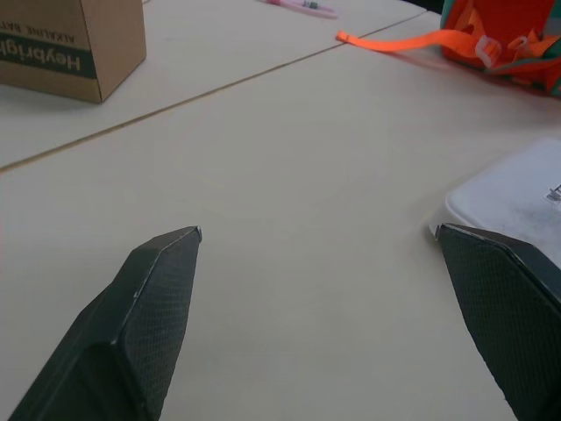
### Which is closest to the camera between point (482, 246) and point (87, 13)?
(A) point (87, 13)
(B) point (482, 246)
(B)

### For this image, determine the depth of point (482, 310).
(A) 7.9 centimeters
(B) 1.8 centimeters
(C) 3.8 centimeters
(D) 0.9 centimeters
(A)

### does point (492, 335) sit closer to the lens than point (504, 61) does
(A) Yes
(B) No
(A)

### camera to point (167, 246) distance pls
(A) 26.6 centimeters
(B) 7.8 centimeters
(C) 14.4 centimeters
(B)

